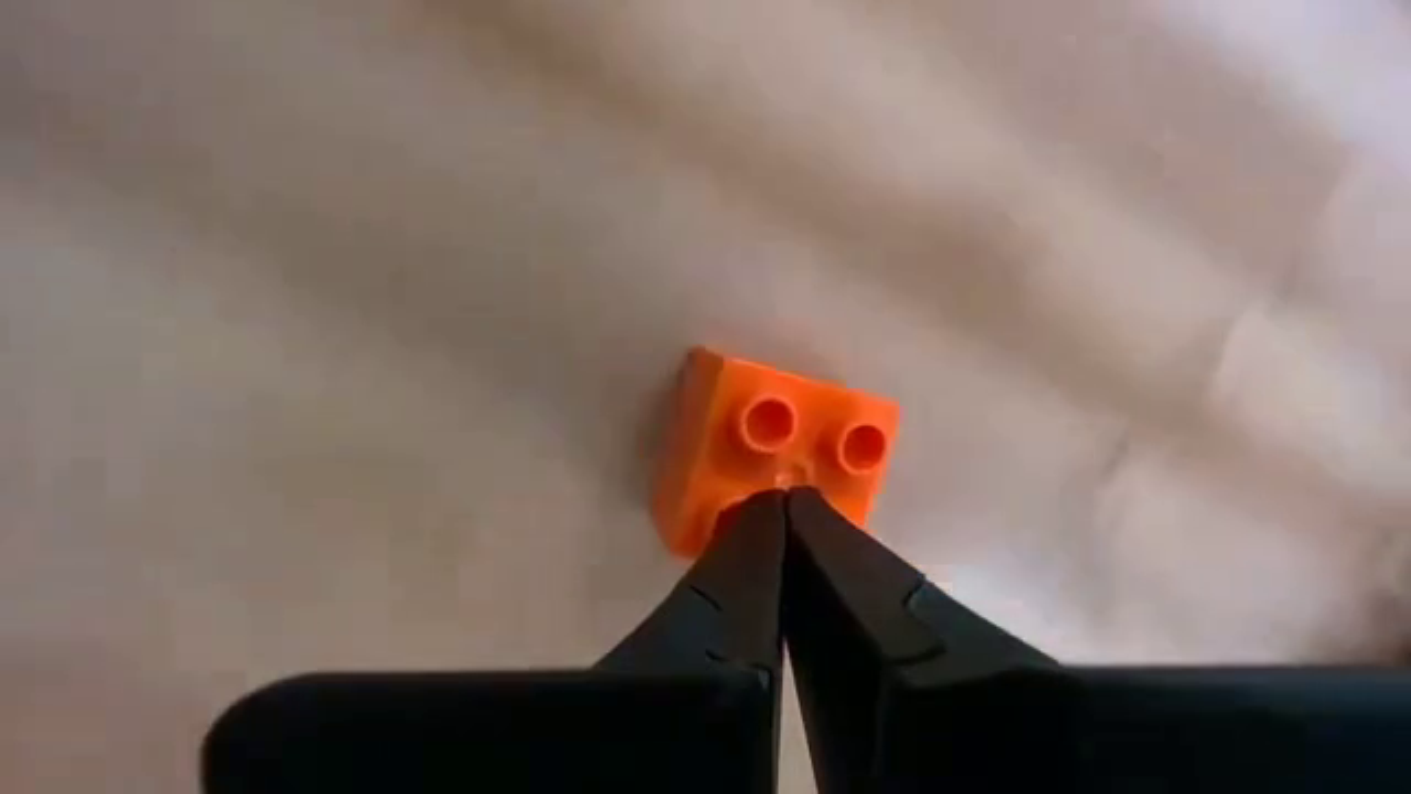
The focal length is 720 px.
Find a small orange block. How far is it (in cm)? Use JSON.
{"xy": [772, 431], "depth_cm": 11.4}
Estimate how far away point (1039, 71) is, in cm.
12.9
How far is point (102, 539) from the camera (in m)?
0.10
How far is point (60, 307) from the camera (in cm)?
9.6
